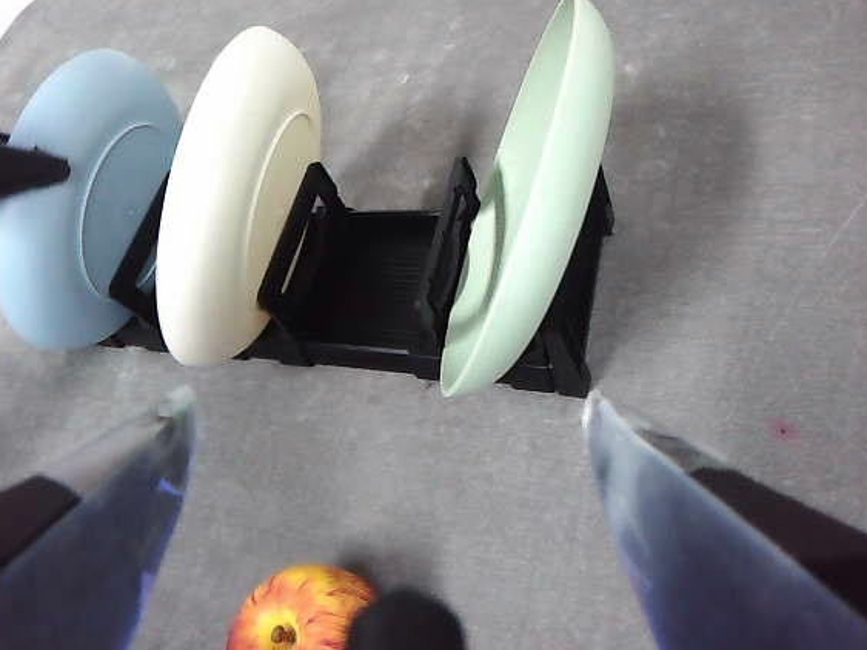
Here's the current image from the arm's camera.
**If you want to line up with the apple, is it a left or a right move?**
left

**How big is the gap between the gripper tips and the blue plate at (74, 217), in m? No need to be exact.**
0.33 m

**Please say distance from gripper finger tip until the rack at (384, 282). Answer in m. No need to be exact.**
0.33 m

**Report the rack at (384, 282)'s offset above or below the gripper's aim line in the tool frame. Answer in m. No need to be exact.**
down: 0.10 m

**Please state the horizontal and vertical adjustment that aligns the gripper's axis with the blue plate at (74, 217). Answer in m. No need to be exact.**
left: 0.18 m / down: 0.04 m

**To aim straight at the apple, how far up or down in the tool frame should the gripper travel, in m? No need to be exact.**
down: 0.17 m

